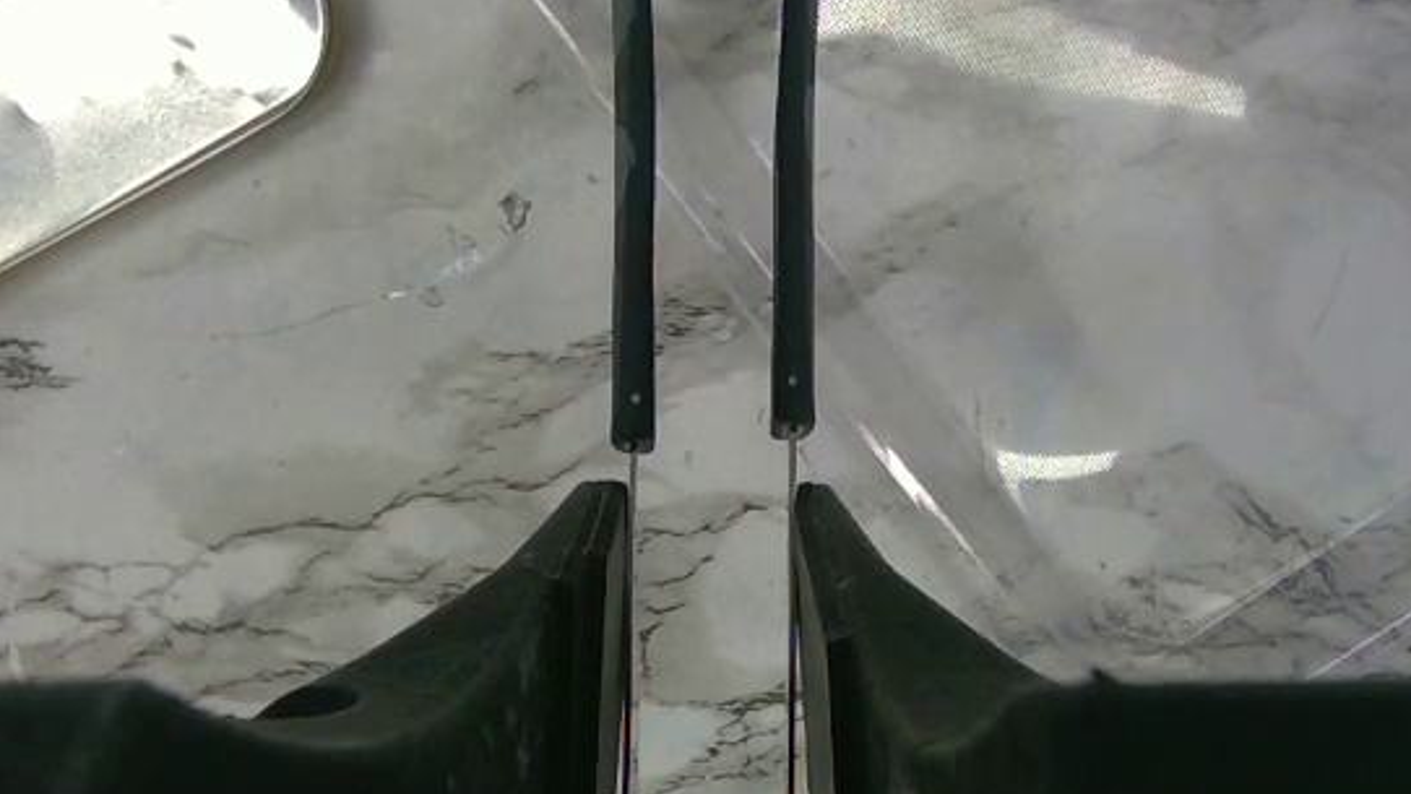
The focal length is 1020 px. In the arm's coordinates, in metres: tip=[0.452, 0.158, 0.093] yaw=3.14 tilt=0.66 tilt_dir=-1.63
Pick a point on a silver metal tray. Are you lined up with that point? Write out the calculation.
Silver metal tray: at (118, 1)
Spot straight below the gripper: (715, 394)
Gap right in the picture ≈ -0.113 m
Gap up in the picture ≈ 0.083 m
Picture right, in the arm's axes = (cos(yaw), sin(yaw)) = (cos(3.14), sin(3.14)) = (-1.000, 0.002)
Picture up, in the arm's axes = (-sin(yaw), cos(yaw)) = (-0.002, -1.000)
Move = gap right × picture right + gap up × picture up = -0.113 × (-1.000, 0.002) + 0.083 × (-0.002, -1.000) = (0.113, -0.083) m
Target = tip + move = (0.452, 0.158) + (0.113, -0.083) = (0.565, 0.075) m
Length of the move = √(0.113² + (-0.083)²) = 0.140 m
Lined up (within 0.02 m)? 0.140 ≥ 0.02, so no
